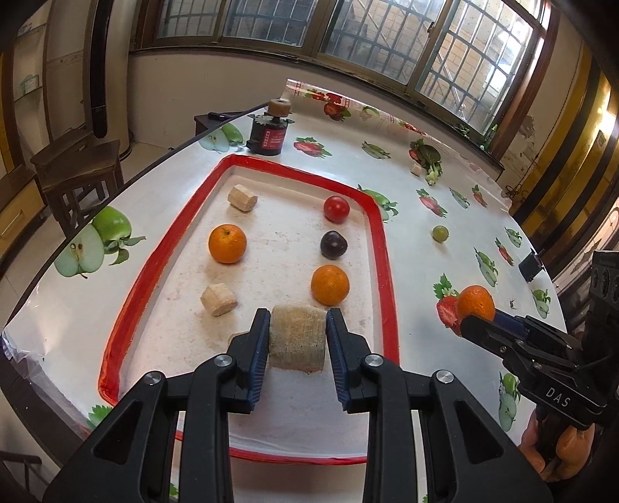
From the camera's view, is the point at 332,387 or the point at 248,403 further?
the point at 332,387

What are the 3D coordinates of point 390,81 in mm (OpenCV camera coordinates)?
(546, -1008, 1045)

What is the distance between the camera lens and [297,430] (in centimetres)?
13.6

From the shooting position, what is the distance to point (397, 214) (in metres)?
0.35

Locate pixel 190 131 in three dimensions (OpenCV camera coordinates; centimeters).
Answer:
(-78.5, -90.3, 146.4)

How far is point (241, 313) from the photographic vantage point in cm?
18.4

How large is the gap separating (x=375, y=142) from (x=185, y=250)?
553 mm

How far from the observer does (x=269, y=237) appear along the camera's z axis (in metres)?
0.24

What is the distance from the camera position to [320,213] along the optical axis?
29.2cm

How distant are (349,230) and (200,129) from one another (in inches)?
44.08

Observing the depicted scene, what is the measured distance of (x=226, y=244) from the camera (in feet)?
0.63

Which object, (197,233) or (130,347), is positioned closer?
(130,347)

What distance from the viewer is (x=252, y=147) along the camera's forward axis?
347mm

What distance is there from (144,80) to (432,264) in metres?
2.07

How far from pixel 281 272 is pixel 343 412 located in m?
0.14

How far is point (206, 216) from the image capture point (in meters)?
0.24

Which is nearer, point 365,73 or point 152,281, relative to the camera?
point 152,281

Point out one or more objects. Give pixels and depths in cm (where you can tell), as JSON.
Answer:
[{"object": "dark plum", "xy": [334, 245], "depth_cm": 23.6}, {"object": "beige cylinder chunk", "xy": [297, 337], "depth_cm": 10.9}, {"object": "red tomato", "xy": [337, 209], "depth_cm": 27.2}, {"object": "black box", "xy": [531, 265]}, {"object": "red-rimmed tray", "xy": [387, 271], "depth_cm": 22.4}]
